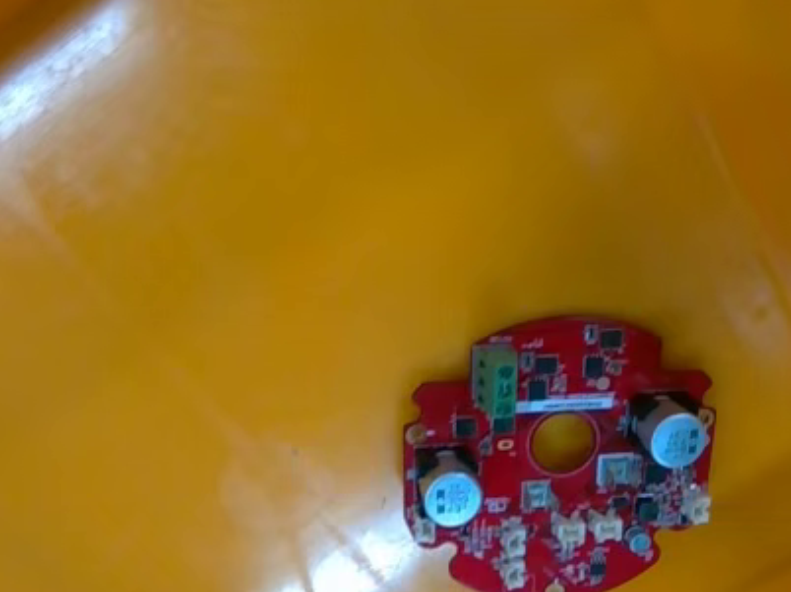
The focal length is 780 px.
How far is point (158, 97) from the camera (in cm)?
17.6
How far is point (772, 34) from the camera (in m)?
0.184
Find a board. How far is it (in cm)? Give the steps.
Pixel: (561, 480)
Opposite edges: (404, 459), (709, 459)
Size in pixels = 709 - 404 = 305 px
True size: about 9.0 cm
Depth = focal length * true size / size in pixels = 780 * 9.0 / 305 = 23.0 cm
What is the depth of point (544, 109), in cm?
18.7
